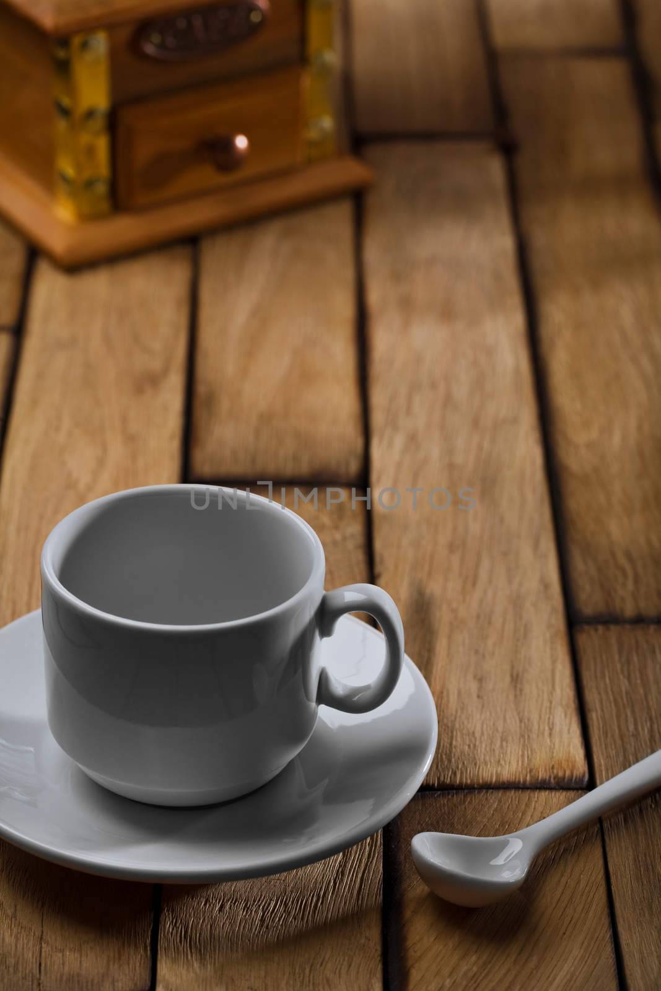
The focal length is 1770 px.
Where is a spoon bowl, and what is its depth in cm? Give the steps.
Pixel: (471, 866)
Endpoints: (413, 861), (527, 870)
Apparent size = sqrt((527 - 413)^2 + (870 - 861)^2) = 114 px
Physical size ≈ 2.7 cm
Depth = focal length * physical size / apparent size = 1770 * 2.7 / 114 = 41.9 cm
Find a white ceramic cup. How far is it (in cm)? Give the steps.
Pixel: (193, 642)
Endpoints: (44, 624), (401, 663)
Apparent size = sqrt((401 - 44)^2 + (663 - 624)^2) = 359 px
Physical size ≈ 8.2 cm
Depth = focal length * physical size / apparent size = 1770 * 8.2 / 359 = 40.4 cm
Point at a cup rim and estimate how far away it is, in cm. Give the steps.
Pixel: (175, 628)
Endpoints: (41, 563), (324, 565)
Apparent size = sqrt((324 - 41)^2 + (565 - 563)^2) = 283 px
Physical size ≈ 6.4 cm
Depth = focal length * physical size / apparent size = 1770 * 6.4 / 283 = 40.0 cm
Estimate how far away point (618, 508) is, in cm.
55.8
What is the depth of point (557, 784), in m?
0.452
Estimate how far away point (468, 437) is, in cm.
59.1
